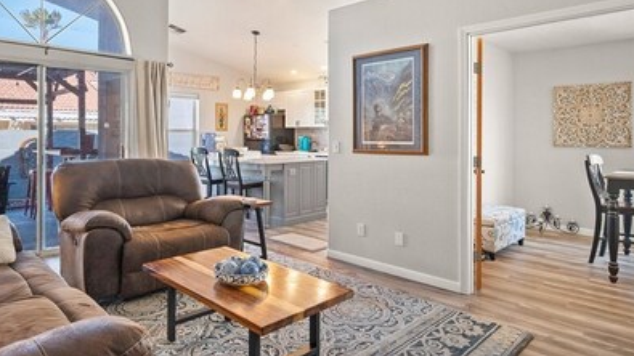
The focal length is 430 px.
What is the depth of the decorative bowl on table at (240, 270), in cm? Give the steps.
Endpoints: (213, 271), (268, 269)
Actual span ≈ 27.6 cm
Span in the image = √((268 − 213)² + (271 − 269)²) = 55 px
Depth = focal length × actual span ÷ span in the image = 430 × 27.6 ÷ 55 = 215.8 cm
